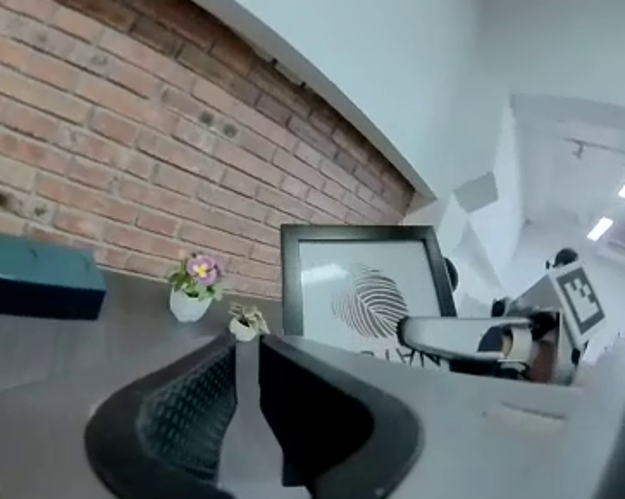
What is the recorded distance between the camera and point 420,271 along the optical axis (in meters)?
0.24

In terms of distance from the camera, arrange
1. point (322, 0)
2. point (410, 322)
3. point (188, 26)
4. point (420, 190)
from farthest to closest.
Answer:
point (420, 190)
point (322, 0)
point (188, 26)
point (410, 322)

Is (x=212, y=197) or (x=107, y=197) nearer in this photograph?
(x=107, y=197)

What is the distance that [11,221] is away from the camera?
31.0 centimetres

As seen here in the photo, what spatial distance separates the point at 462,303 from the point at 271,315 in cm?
205.3

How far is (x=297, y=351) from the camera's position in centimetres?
9.9

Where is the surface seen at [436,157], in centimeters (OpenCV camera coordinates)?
(58.0, -40.0, 113.8)

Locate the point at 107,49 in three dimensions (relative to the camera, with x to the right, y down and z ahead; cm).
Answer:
(-40.0, -41.1, 32.4)

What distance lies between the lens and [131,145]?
442 millimetres

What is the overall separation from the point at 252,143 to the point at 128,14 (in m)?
0.44

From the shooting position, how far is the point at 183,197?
1.876ft

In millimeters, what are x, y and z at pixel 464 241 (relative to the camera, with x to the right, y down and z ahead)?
(1114, -34, 1878)

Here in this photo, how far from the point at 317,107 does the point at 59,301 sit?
823mm

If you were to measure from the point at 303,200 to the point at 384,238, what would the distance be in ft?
2.09

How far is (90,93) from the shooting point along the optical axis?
34.0 centimetres

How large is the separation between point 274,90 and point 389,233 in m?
0.60

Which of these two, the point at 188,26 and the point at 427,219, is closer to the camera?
the point at 188,26

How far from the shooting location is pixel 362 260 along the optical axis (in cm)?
22.7

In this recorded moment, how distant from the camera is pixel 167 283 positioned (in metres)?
0.62

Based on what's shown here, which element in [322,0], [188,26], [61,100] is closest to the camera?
[61,100]

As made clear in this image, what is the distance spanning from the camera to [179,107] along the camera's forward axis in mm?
482

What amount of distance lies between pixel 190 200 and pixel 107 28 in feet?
1.47
